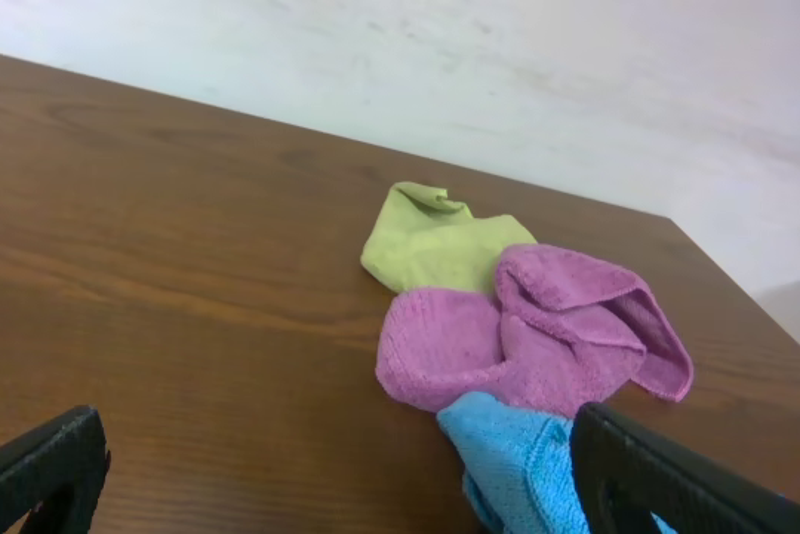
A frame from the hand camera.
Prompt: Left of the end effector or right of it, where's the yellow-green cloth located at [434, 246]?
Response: Right

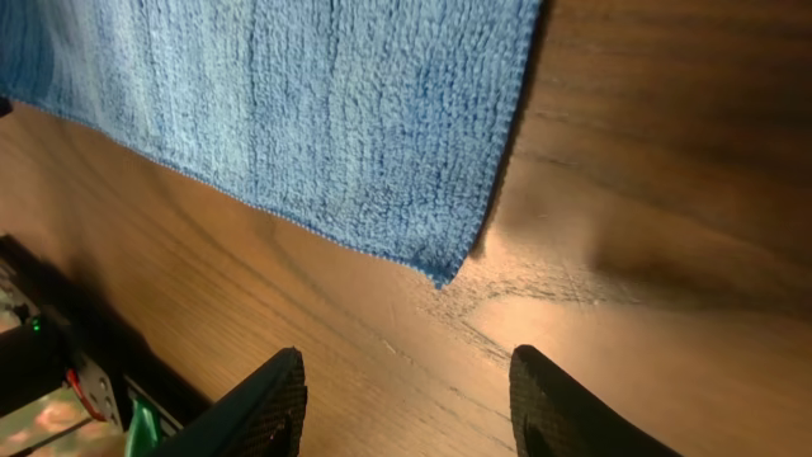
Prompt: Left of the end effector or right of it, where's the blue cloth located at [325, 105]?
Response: Left

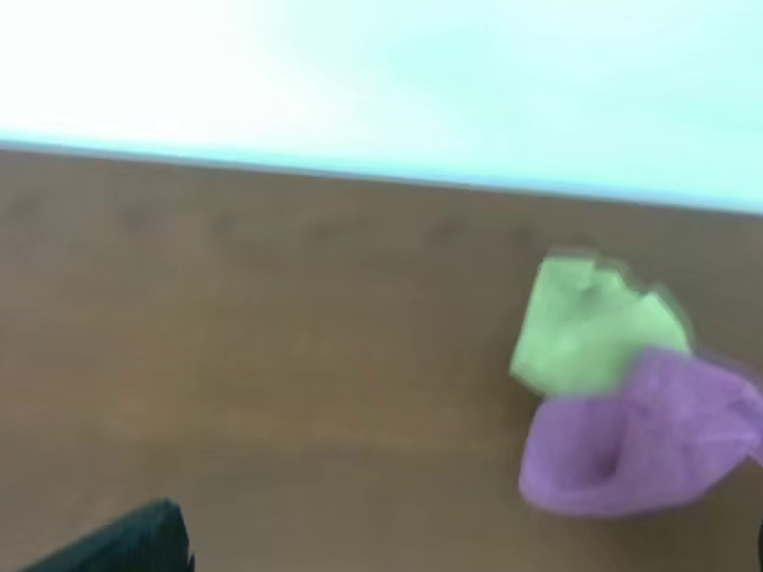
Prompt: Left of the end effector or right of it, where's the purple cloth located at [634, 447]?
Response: Right

